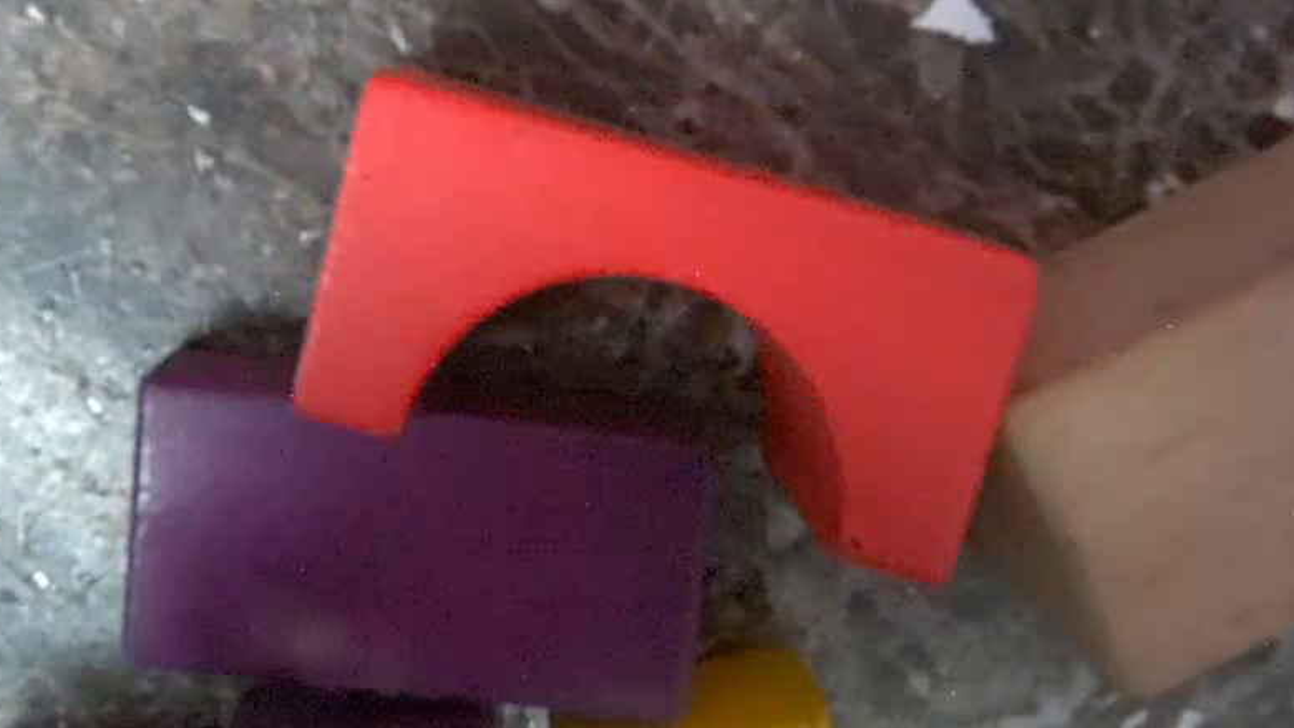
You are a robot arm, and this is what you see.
Judging from the image, the purple cube at (x=478, y=561) is about 58 mm long.
A gripper closing on the purple cube at (x=478, y=561) needs an opening of about 28 mm.
